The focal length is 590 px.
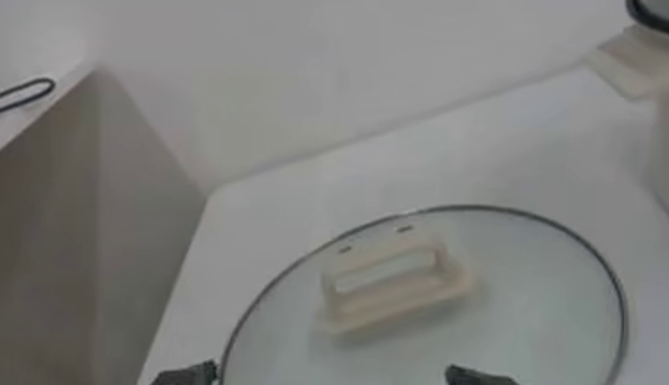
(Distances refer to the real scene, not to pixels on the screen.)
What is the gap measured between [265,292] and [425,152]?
238mm

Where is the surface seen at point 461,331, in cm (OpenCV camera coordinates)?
(8.3, 9.2, 38.9)

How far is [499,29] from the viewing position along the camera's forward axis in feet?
2.168

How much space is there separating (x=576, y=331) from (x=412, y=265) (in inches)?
4.25

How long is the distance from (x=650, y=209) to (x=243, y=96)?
443 mm

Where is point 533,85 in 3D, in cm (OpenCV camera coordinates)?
(21.7, -11.6, 66.6)

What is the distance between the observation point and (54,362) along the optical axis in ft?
2.877

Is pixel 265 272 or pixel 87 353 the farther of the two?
pixel 87 353

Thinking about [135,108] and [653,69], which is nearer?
[653,69]

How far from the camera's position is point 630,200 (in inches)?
17.61

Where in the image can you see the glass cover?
[427,310]

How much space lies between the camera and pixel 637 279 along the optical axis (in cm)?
37.9

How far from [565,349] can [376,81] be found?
1.353ft

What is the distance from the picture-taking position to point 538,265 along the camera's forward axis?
1.374ft

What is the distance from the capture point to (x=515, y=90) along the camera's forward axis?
0.672 meters

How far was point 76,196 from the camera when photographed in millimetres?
750

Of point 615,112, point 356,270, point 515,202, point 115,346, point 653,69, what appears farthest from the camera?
point 115,346

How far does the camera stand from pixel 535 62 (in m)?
0.677
